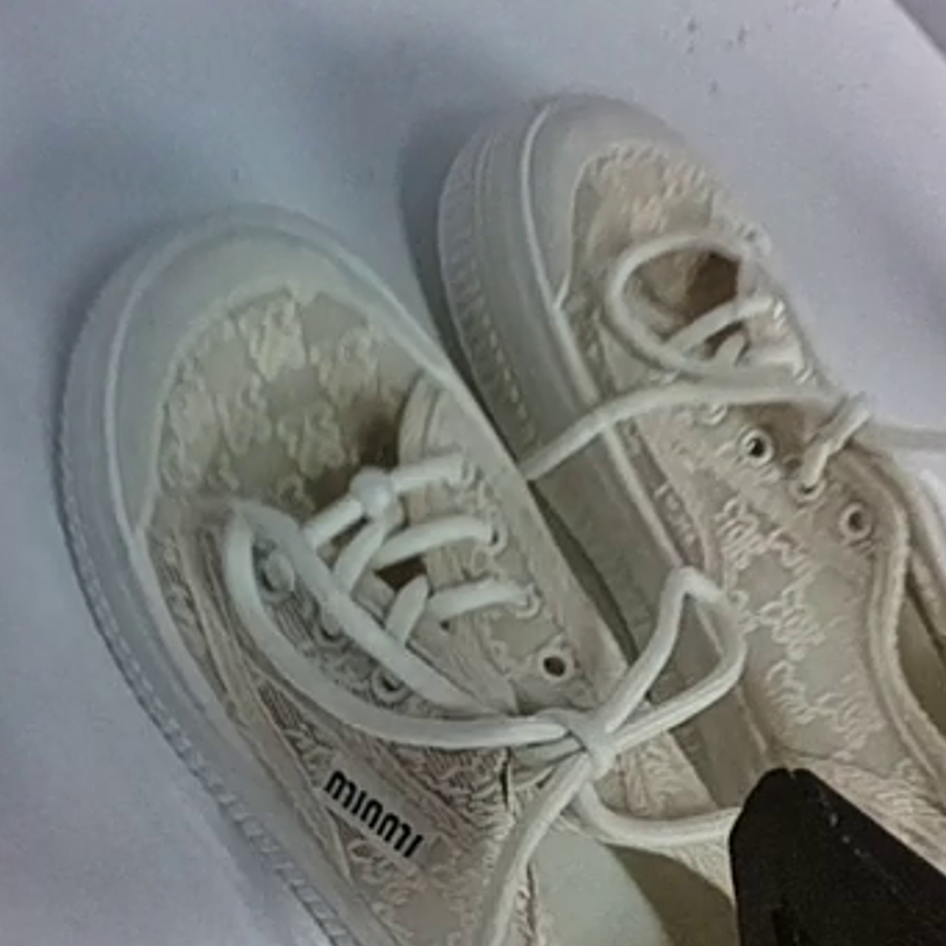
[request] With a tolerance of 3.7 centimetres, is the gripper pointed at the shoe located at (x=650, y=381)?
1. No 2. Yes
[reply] 1.
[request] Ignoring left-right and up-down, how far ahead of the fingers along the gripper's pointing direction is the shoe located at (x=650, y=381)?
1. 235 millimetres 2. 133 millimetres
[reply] 2.
